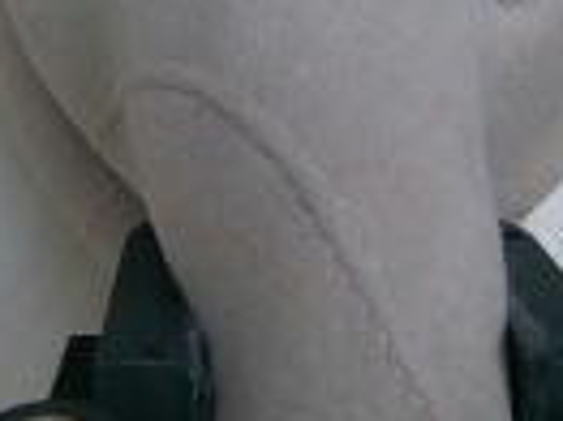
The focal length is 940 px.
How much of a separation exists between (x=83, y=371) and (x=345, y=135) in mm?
34

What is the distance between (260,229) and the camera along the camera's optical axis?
3.32 inches

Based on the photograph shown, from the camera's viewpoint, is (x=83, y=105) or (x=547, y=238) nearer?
(x=83, y=105)

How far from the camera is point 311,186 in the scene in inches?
3.31

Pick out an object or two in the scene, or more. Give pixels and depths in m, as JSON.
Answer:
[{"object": "glove", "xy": [298, 100], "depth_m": 0.086}]

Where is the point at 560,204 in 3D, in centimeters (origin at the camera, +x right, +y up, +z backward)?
(5.3, 0.1, -18.0)

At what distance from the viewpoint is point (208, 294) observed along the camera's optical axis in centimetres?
8.6

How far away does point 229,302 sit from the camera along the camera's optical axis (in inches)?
3.31

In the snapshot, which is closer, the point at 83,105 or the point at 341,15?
the point at 341,15

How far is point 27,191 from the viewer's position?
0.523 ft

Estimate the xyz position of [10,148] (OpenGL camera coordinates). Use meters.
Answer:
(-0.047, 0.011, -0.162)

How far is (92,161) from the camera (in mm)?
139

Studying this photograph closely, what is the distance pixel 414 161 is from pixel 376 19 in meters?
0.01

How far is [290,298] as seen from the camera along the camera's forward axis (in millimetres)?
82

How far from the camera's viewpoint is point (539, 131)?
14.0 centimetres

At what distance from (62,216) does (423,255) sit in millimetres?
88

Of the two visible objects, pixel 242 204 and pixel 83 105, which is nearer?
pixel 242 204
